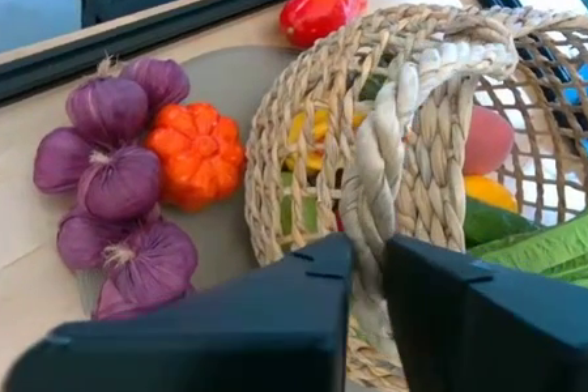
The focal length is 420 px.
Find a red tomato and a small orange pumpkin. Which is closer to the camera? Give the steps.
Red tomato: pixel (324, 7), depth ≈ 41.2 cm
Small orange pumpkin: pixel (197, 153), depth ≈ 29.3 cm
Compare the depths: 29.3 < 41.2
Answer: small orange pumpkin
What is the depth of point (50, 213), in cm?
28.5
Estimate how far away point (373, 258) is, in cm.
10.4
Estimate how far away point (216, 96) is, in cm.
38.1
